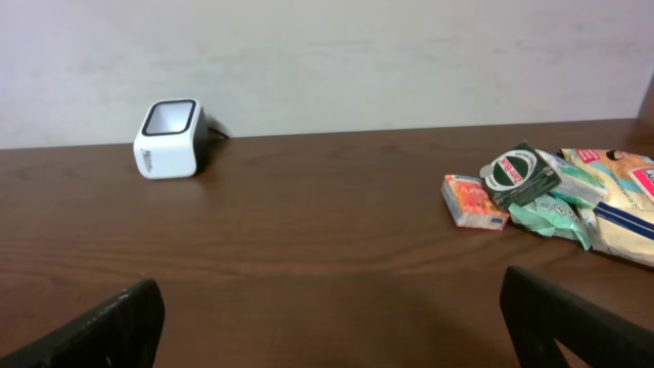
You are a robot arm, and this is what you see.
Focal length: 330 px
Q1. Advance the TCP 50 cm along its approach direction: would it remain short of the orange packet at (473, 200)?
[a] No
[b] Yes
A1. a

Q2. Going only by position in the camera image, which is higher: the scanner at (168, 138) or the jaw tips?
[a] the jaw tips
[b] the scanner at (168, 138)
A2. b

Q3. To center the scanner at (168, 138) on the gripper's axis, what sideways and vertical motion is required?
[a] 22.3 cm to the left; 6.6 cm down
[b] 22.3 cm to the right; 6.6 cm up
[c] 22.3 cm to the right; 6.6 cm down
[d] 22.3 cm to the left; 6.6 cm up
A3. a

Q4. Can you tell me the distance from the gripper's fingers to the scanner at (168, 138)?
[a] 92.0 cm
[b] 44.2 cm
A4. b

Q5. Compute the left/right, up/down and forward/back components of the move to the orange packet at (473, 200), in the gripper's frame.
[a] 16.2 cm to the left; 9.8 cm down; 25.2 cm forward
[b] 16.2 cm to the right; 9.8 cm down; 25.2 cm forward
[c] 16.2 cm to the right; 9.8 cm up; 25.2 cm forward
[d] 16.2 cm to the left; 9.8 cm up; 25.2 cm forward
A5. b

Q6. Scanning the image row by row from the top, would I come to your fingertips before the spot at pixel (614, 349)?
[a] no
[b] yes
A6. b

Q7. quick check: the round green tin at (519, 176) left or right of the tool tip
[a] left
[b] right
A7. b

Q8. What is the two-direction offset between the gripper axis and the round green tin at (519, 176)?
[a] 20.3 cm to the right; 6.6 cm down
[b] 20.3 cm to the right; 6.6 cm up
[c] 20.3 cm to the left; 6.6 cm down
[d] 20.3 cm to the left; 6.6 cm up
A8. a

